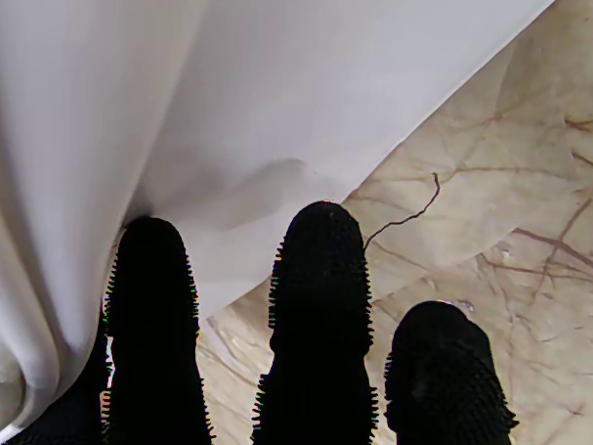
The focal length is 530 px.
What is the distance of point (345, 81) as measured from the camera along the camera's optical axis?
0.14 meters

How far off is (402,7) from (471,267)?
74 mm

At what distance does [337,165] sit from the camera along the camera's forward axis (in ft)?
0.53

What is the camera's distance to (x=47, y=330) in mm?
84

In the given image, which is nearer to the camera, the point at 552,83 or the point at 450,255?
the point at 552,83

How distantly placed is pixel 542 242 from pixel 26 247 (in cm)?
12.4

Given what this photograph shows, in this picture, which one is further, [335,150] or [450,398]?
[335,150]

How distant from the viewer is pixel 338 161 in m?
0.16

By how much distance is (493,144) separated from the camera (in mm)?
147

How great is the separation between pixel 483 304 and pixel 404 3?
8.6 cm

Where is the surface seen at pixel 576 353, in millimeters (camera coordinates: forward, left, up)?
(156, -71, -35)

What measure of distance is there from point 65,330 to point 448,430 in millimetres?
72

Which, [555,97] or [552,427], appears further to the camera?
[552,427]

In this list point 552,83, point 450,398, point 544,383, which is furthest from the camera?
point 544,383

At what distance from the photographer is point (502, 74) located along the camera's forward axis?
140mm

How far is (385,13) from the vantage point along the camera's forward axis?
0.423 feet

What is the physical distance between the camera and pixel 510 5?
0.432 feet

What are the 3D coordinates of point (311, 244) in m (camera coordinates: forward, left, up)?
(0.121, -0.003, -0.005)

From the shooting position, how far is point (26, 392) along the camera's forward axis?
0.09 metres

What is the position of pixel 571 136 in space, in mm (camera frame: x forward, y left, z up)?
(136, -58, 18)

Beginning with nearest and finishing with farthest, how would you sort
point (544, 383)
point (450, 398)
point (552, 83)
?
point (450, 398)
point (552, 83)
point (544, 383)

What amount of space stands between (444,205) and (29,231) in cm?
11.8
